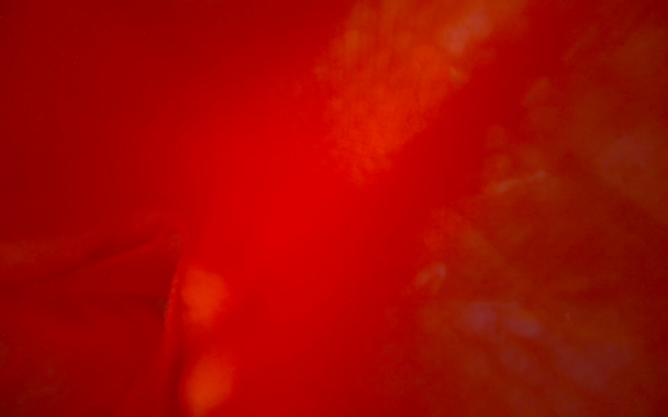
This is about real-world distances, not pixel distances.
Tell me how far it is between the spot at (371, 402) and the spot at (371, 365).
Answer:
0.3 inches.
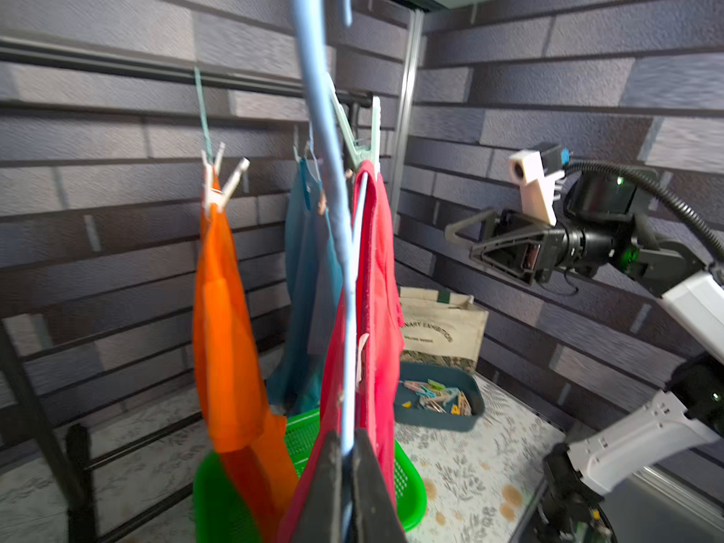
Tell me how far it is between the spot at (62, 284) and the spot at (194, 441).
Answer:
16.2 inches.
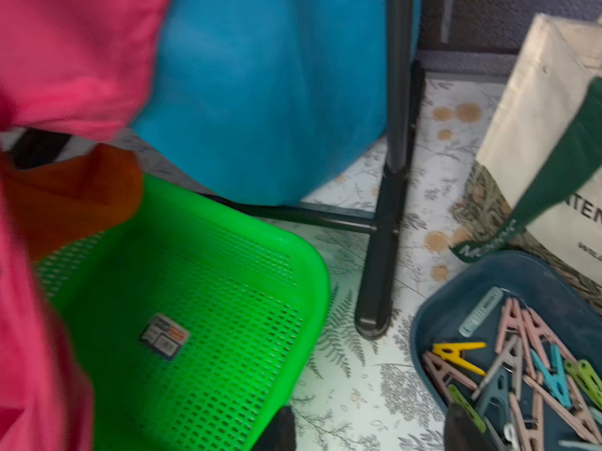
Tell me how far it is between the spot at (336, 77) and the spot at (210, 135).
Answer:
5.2 inches.
